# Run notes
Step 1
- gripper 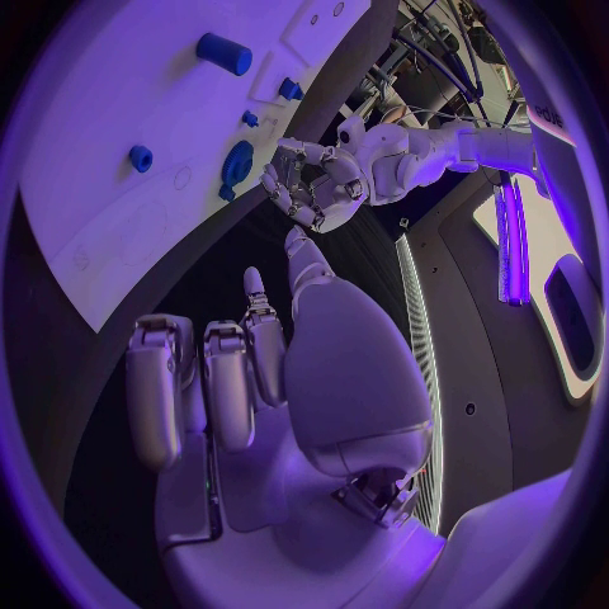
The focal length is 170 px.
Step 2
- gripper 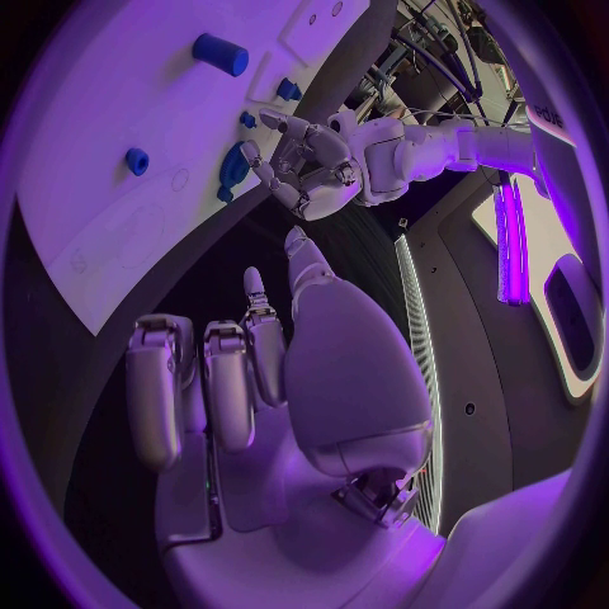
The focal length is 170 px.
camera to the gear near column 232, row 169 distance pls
20.3 centimeters.
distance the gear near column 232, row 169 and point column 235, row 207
17.1 centimeters.
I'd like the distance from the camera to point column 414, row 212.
220.4 centimeters.
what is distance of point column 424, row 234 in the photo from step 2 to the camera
204.9 centimeters.
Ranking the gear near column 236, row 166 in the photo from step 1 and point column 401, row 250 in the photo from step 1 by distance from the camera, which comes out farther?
Point column 401, row 250 in the photo from step 1.
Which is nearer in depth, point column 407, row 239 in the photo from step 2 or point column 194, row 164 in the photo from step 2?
Point column 194, row 164 in the photo from step 2.
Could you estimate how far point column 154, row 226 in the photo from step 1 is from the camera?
13.8 centimeters.
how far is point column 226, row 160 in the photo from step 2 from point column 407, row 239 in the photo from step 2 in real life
291.3 centimeters.
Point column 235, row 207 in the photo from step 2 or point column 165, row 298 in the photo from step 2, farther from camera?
Point column 235, row 207 in the photo from step 2.
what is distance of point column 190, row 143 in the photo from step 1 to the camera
11.4 centimeters.
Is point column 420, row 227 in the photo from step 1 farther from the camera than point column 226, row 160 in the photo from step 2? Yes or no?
Yes.
